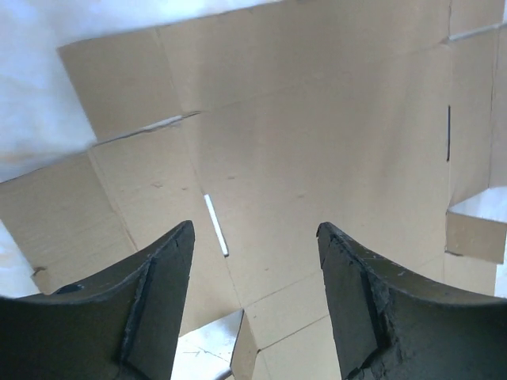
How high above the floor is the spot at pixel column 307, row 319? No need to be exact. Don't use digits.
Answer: zero centimetres
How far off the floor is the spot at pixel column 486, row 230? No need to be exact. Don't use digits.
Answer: two centimetres
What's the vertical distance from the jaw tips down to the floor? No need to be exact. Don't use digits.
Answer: ten centimetres
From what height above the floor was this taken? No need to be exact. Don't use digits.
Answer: twenty-three centimetres
